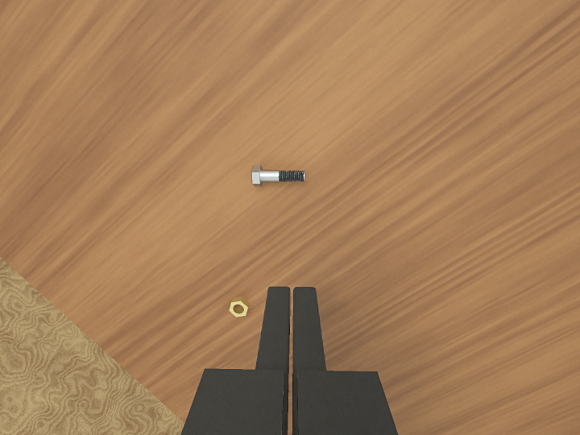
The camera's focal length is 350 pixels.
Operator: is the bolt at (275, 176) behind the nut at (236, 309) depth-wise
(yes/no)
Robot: no
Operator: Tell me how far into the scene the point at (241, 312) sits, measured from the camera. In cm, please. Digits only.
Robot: 19.9
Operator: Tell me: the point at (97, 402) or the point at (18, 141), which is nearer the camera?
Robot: point at (18, 141)
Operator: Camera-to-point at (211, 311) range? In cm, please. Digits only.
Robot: 20.5
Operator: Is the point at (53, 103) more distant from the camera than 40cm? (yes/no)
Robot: no
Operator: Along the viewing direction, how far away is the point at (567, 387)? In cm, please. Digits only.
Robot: 19.8
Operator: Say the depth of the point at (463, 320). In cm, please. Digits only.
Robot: 19.0
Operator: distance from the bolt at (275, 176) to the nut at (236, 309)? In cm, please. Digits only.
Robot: 8.3
